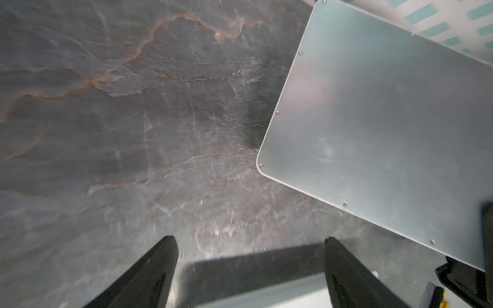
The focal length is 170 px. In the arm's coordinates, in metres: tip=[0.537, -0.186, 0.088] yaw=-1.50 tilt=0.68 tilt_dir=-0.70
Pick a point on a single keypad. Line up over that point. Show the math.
Single keypad: pixel (387, 120)
Spot straight below the gripper: (211, 210)
Offset right in the image ≈ 0.134 m
Offset up in the image ≈ 0.074 m
Image right, in the arm's axes = (cos(yaw), sin(yaw)) = (cos(-1.50), sin(-1.50)) = (0.071, -0.997)
Image up, in the arm's axes = (-sin(yaw), cos(yaw)) = (0.997, 0.071)
Move = offset right × image right + offset up × image up = 0.134 × (0.071, -0.997) + 0.074 × (0.997, 0.071) = (0.083, -0.128) m
New position = tip + move = (0.537, -0.186) + (0.083, -0.128) = (0.620, -0.314) m
Length of the move = √(0.083² + (-0.128)²) = 0.153 m
Lined up before moving (within 0.02 m)? 0.153 ≥ 0.02, so no
